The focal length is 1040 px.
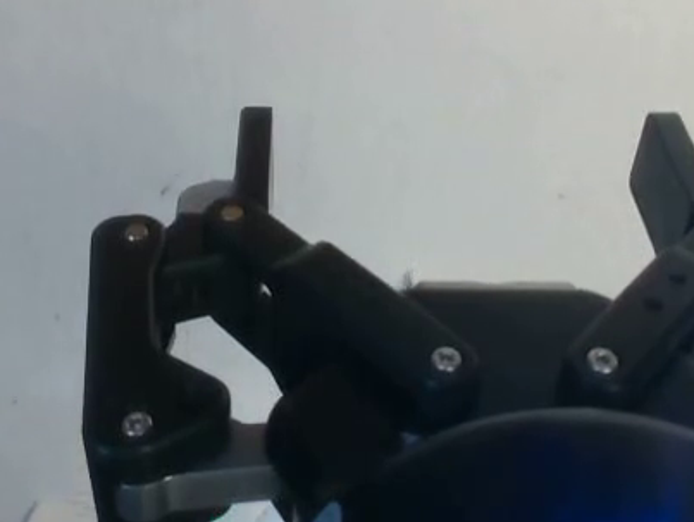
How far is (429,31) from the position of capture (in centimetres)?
54.0

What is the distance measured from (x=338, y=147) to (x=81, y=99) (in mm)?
143

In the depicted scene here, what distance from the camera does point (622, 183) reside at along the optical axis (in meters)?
0.587

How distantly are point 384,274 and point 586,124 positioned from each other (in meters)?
0.149

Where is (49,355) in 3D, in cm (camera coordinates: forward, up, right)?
(69.8, -6.3, -19.9)

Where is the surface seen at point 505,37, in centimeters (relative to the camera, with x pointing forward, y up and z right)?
(54.0, 11.4, 8.1)

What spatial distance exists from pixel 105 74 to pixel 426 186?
0.187 m

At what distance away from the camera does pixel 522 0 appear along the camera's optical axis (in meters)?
0.528

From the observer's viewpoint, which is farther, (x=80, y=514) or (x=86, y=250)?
(x=80, y=514)

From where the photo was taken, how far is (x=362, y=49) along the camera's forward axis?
0.546m

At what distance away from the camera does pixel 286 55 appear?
55.1cm

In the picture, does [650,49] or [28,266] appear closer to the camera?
[650,49]

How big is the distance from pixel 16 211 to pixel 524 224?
0.984 ft

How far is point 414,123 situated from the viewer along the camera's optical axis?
1.878ft

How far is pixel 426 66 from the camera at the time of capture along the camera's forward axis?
55.1cm

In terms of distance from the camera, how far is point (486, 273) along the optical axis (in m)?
0.633

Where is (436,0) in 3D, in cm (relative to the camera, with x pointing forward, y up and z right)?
(52.9, 13.0, 4.5)

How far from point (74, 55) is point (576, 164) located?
0.910ft

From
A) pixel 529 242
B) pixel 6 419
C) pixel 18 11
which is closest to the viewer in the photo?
pixel 18 11

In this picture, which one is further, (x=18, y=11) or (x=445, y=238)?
(x=445, y=238)

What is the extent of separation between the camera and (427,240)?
62.0 centimetres

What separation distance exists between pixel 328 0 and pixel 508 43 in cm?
9.5

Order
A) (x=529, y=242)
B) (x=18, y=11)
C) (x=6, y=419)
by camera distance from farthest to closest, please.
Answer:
1. (x=6, y=419)
2. (x=529, y=242)
3. (x=18, y=11)
